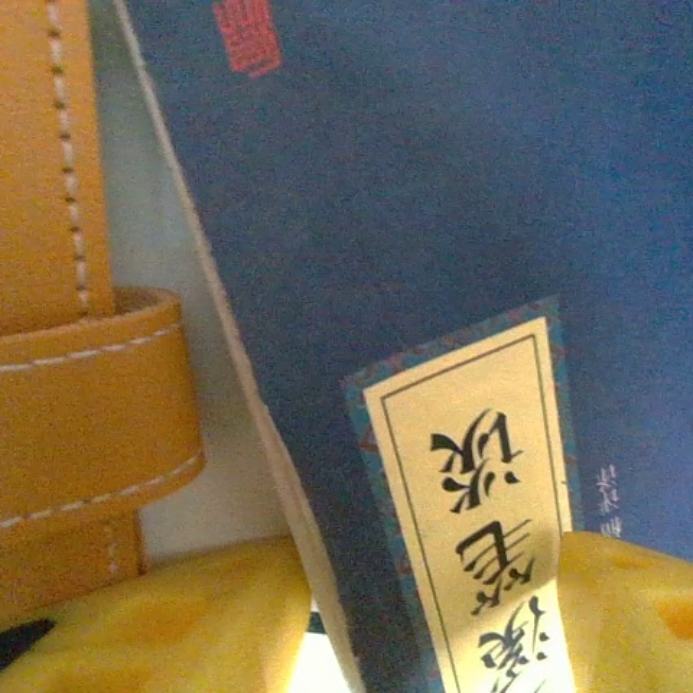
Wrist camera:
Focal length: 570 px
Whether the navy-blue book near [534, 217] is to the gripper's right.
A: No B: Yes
B
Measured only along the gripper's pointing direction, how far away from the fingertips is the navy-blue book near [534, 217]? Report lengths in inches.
0.2 in
